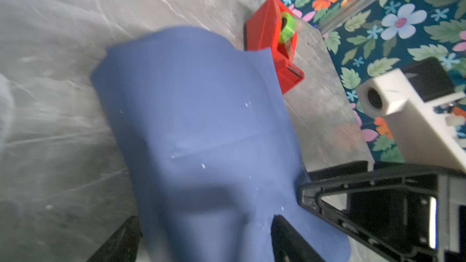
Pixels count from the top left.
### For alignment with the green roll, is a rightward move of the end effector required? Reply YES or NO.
YES.

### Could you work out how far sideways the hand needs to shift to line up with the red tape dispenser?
Probably 0.106 metres right.

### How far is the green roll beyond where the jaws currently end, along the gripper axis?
Estimated 0.246 metres.

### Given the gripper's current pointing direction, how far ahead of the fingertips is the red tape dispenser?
About 0.253 metres.

